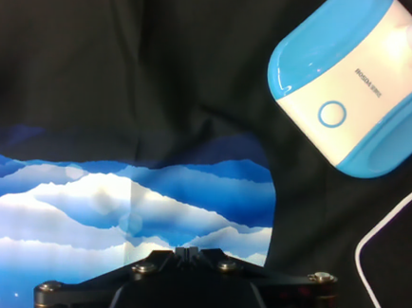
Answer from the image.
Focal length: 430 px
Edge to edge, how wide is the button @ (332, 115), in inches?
1.0

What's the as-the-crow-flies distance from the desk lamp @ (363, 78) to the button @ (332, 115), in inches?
1.8

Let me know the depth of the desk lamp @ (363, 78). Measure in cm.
41.8

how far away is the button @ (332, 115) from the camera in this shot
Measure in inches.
16.6

